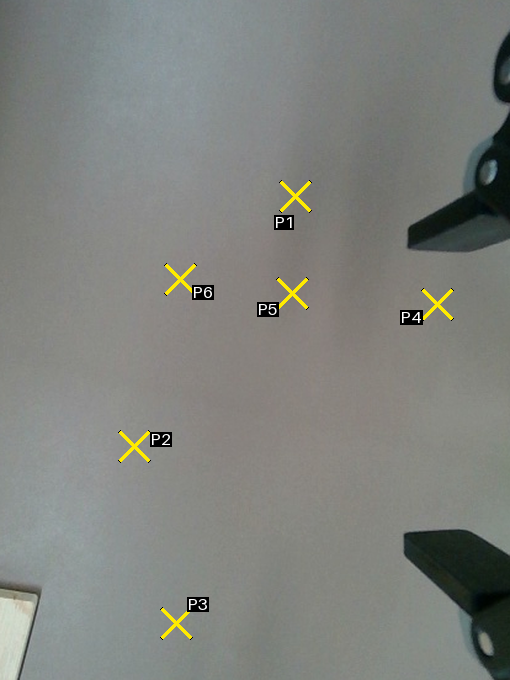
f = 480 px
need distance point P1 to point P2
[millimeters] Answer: The distance separating point P1 and point P2 is roughly 340mm.
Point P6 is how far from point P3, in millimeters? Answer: As the crow flies, point P3 to point P6 is 387mm.
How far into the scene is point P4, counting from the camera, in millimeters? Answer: The depth at point P4 is 603mm.
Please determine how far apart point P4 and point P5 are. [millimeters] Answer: The real-world distance between point P4 and point P5 is approximately 190mm.
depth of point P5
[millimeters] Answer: From where the picture was taken, point P5 is about 562mm away.
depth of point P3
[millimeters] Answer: The depth at point P3 is 521mm.
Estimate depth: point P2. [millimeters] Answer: The estimated depth of point P2 from the camera is 517mm.
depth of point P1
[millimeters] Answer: The depth of point P1 is 566mm.
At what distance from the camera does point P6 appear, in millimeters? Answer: Seen from the camera, point P6 lies at a depth of 534mm.
